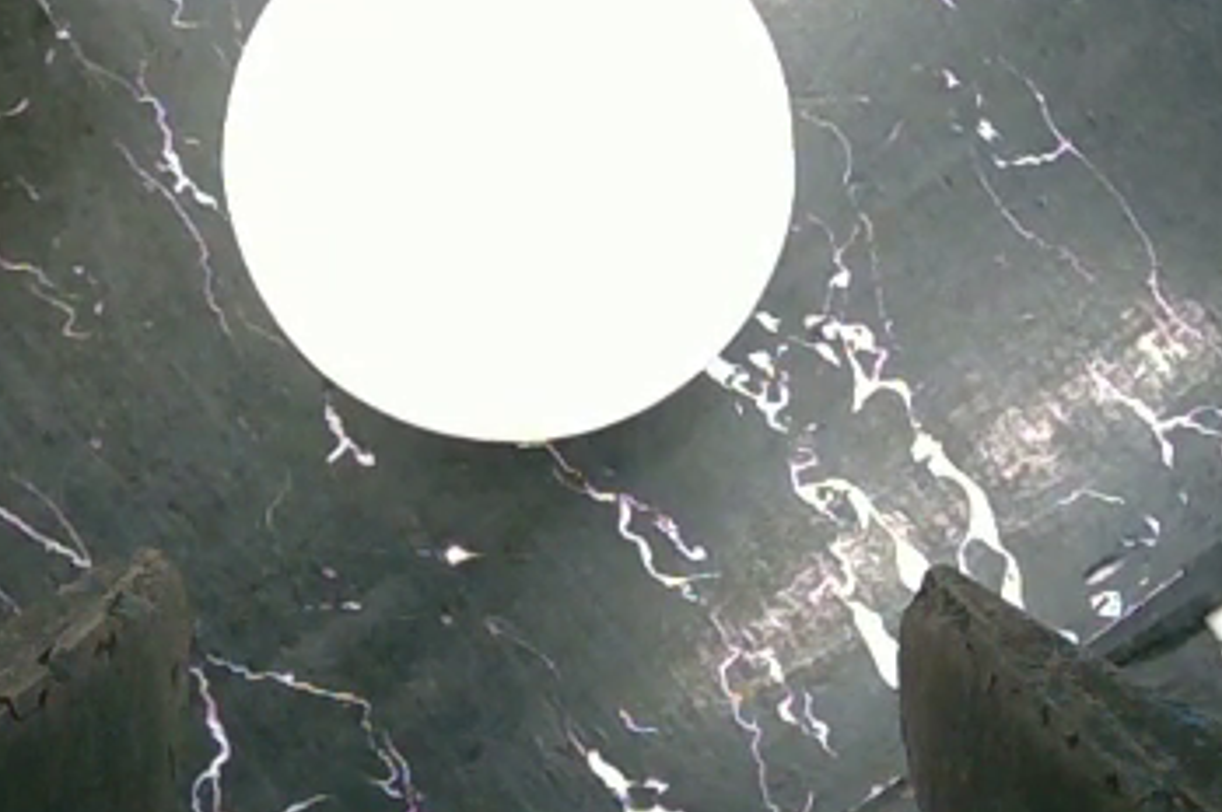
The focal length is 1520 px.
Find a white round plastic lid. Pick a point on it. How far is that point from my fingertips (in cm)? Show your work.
Where the fingertips would meet: at (536, 597), depth ~ 14.9 cm
White round plastic lid: at (509, 113), depth ~ 23.4 cm
Forward = object depth - fingertip depth = 23.4 - 14.9 = 8.5 cm
Right of the fingertips ~ -0.6 cm
Down from the fingertips ~ -6.5 cm
Straight-line distance = sqrt(forward**2 + right**2 + down**2) = sqrt(8.5**2 + (-0.6)**2 + (-6.5)**2) = 10.7 cm
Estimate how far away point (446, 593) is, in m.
0.331
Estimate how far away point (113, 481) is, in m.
0.331
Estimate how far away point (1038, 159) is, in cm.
32.6
